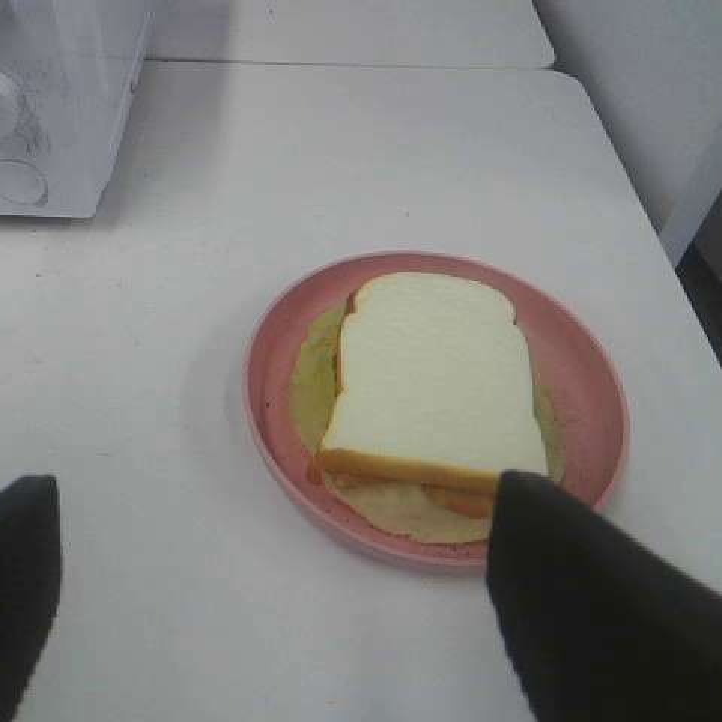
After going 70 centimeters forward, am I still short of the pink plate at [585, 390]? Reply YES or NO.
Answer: NO.
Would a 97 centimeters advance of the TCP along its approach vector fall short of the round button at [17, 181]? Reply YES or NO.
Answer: NO.
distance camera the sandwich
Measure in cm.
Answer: ~37.3 centimeters.
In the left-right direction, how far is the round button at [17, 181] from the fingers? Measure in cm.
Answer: Left 16.2 centimeters.
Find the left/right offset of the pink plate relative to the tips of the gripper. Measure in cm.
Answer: Right 17.8 centimeters.
